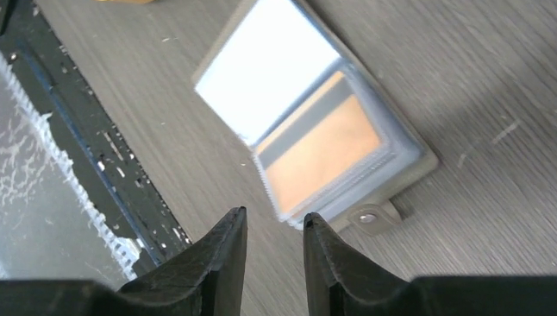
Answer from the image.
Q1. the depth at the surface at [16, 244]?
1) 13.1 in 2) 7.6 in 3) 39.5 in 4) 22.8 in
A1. 4

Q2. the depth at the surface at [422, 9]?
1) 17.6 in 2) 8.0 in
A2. 2

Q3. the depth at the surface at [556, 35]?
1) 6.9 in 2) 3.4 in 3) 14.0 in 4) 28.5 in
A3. 1

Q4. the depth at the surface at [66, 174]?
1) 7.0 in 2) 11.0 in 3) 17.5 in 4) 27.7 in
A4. 3

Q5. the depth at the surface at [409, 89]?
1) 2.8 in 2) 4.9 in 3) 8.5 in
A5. 3

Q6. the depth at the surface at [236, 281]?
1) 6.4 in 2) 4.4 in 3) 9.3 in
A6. 2

